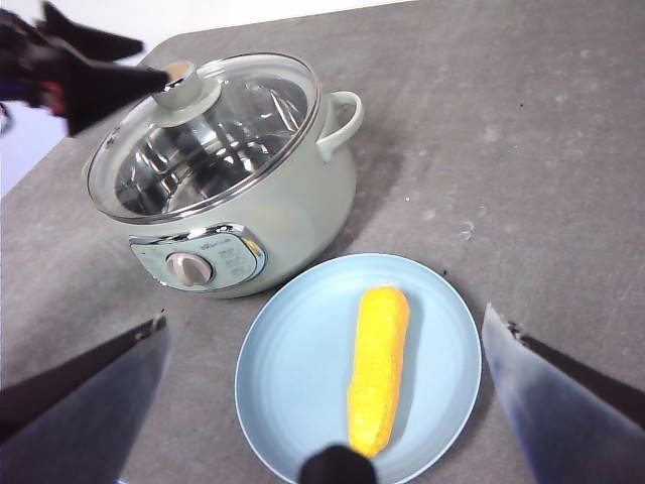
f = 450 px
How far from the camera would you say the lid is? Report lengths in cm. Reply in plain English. The distance between the camera and the lid comes out to 52.2cm.
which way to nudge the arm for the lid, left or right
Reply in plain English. With the gripper as reference, the lid sits to the left.
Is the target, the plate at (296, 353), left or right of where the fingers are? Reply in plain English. For alignment with the plate, the direction of travel is left.
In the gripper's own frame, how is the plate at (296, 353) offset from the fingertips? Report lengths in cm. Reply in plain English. The fingertips will meet the plate at (296, 353) after a gripper-frame move of 2.9cm left, 16.6cm down and 22.3cm forward.
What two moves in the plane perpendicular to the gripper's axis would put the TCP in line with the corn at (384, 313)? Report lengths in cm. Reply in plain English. The sideways and vertical offset from the gripper's axis to the corn at (384, 313) is 4.3cm right and 11.0cm down.
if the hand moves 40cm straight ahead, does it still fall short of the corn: no
